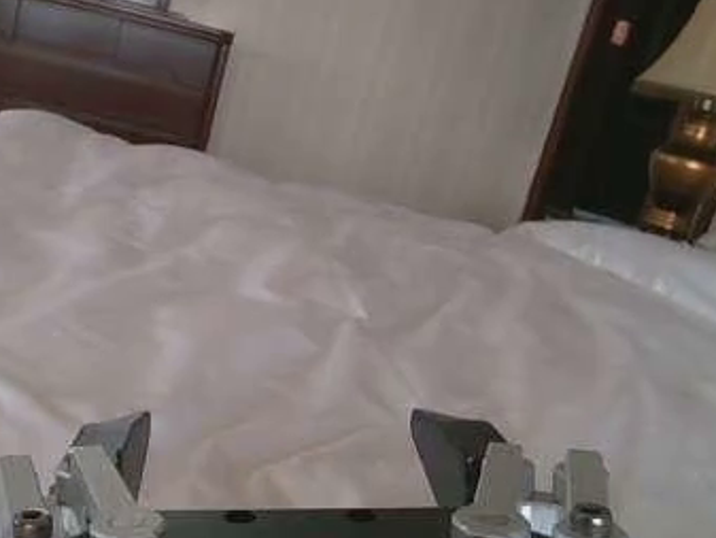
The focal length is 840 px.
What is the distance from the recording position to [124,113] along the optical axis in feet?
9.650

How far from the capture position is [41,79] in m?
2.828

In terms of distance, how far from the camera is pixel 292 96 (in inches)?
140.82

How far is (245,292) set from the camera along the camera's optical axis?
2.572 feet

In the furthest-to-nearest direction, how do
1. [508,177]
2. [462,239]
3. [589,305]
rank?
[508,177], [462,239], [589,305]

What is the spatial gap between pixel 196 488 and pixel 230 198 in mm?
802

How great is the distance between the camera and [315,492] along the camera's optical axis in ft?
1.529

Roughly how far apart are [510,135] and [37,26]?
6.989 ft

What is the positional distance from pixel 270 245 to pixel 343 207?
0.479 meters

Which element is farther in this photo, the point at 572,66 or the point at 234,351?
the point at 572,66

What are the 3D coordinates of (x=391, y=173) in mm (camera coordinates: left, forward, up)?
(-142, 3801, 429)

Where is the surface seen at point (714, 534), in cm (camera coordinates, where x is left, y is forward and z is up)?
(-23.4, 59.9, -17.6)

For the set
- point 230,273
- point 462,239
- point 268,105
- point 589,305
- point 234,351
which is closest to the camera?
point 234,351

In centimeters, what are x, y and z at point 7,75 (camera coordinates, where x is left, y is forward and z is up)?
(122.8, 278.9, 68.0)

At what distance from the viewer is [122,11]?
285.0 cm

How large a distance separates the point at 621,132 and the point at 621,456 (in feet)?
10.922

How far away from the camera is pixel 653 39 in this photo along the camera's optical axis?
3.700 meters

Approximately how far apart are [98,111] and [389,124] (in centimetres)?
134.3

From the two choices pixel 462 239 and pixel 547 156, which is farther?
pixel 547 156

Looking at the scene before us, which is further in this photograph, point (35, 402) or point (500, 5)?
point (500, 5)

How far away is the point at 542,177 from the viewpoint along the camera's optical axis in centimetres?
389.8

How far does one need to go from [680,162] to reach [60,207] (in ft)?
7.113

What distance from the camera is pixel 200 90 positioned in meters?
3.001
